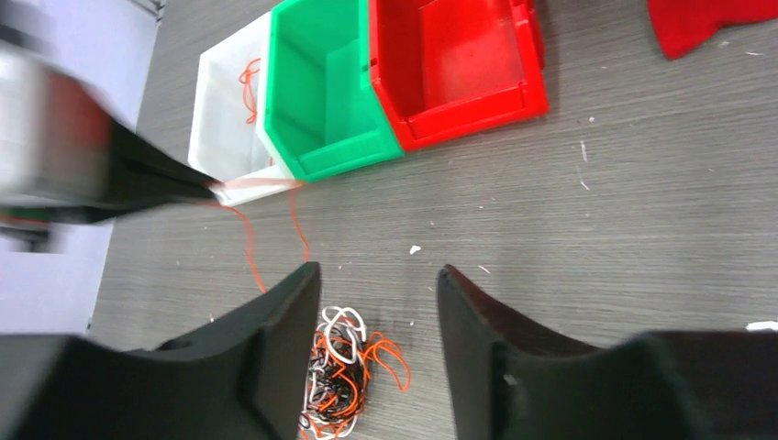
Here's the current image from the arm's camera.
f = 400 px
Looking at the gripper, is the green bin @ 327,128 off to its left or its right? left
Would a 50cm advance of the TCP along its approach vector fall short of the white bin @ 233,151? No
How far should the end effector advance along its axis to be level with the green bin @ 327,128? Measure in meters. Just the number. 0.277
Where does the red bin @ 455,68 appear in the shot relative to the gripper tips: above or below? Above
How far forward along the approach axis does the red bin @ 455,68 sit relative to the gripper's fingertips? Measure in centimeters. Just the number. 26.1
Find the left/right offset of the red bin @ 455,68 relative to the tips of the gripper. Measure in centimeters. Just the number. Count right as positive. +6.9
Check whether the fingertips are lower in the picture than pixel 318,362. No
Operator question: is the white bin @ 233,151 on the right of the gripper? No
